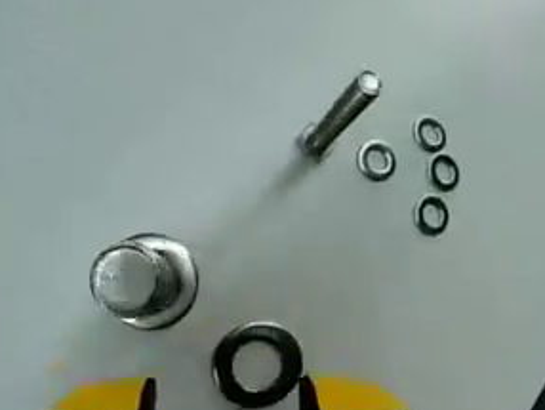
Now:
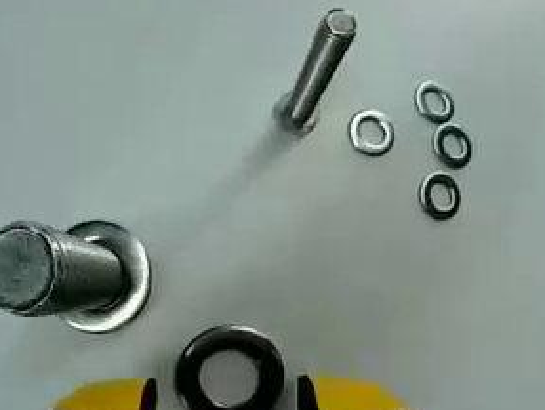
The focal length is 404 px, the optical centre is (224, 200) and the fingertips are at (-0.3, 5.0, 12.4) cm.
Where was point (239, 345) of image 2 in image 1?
[268, 339]
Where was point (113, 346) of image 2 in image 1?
[160, 339]
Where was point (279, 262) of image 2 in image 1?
[298, 268]
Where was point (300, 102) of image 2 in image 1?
[321, 135]
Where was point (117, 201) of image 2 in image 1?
[150, 213]
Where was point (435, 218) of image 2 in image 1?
[427, 234]
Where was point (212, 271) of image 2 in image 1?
[241, 276]
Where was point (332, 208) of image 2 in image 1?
[342, 224]
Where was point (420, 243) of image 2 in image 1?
[414, 256]
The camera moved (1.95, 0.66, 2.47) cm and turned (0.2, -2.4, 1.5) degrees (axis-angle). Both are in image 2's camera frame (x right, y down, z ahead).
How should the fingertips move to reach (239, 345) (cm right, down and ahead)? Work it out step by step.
In image 1: (268, 339)
Lens distortion: small
Without the rotation = (268, 339) rotated by (-0.2, 2.4, -1.5) degrees = (289, 340)
Disparity in x = 289 - 239 = 50 px
Pixels from centre = 289 - 224 = 65 px
Depth = (focal length · move right - pixels from centre · move ahead) / disparity = (404 · 1.95 - 65 · 2.47) / 50 = (787.8 - 160.55) / 50 = 627.25 / 50 = 12.5 cm
Right of the camera ≈ 0.5 cm
Down from the camera ≈ 4.7 cm
From the fingertips = (right, down, depth) - fingertips = (0.5, 4.7, 12.5) - (-0.3, 5.0, 12.4) = (0.8, -0.3, 0.1) cm
If I closed now, would that point be between the fingertips? yes
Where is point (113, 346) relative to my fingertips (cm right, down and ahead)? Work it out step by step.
In image 1: (160, 339)
Lens distortion: noticeable, but triangulation still works here
Without the rotation = (160, 339) rotated by (-0.2, 2.4, -1.5) degrees = (181, 341)
Disparity in x = 181 - 113 = 68 px
Pixels from centre = 181 - 224 = -43 px
Depth = (focal length · move right - pixels from centre · move ahead) / disparity = (404 · 1.95 - (-43) · 2.47) / 68 = (787.8 - (-106.21)) / 68 = 894.01 / 68 = 13.1 cm
Right of the camera ≈ -3.9 cm
Down from the camera ≈ 5.1 cm
From the fingertips = (right, down, depth) - fingertips = (-3.9, 5.1, 13.1) - (-0.3, 5.0, 12.4) = (-3.6, 0.1, 0.7) cm
If I closed now, would that point be between the fingertips? maybe
